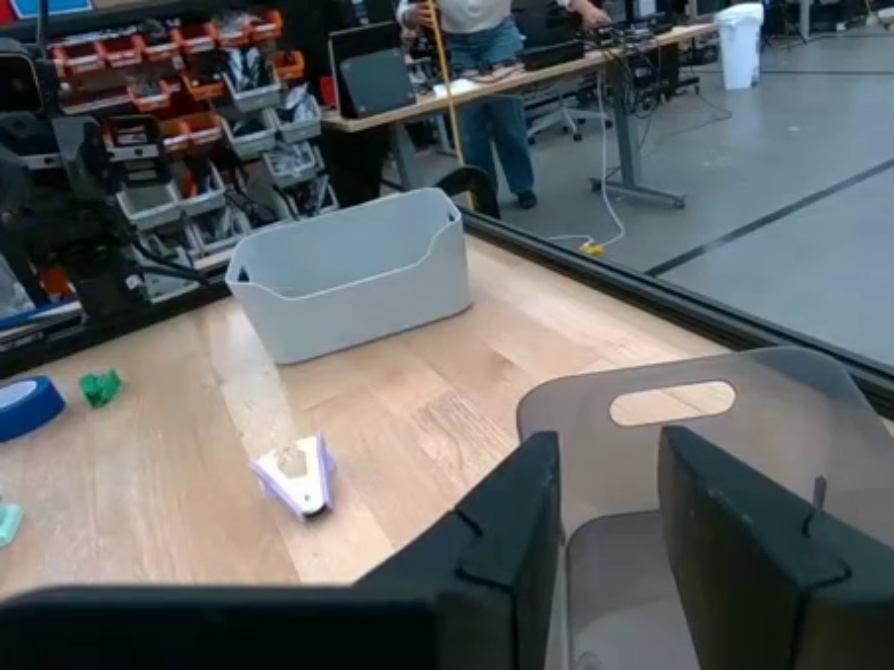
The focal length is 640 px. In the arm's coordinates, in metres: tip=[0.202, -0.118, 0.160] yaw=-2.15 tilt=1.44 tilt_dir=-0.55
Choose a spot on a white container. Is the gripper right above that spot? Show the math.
White container: at (390, 291)
Spot straight below the gripper: below the picture
Gap right in the picture ≈ -0.162 m
Gap up in the picture ≈ 0.394 m
Picture right, in the arm's axes = (cos(yaw), sin(yaw)) = (cos(-2.15), sin(-2.15)) = (-0.547, -0.837)
Picture up, in the arm's axes = (-sin(yaw), cos(yaw)) = (0.837, -0.547)
Move = gap right × picture right + gap up × picture up = -0.162 × (-0.547, -0.837) + 0.394 × (0.837, -0.547) = (0.418, -0.080) m
Target = tip + move = (0.202, -0.118) + (0.418, -0.080) = (0.620, -0.198) m
Distance to move = √(0.418² + (-0.080)²) = 0.426 m
Lined up (within 0.02 m)? 0.426 ≥ 0.02, so no
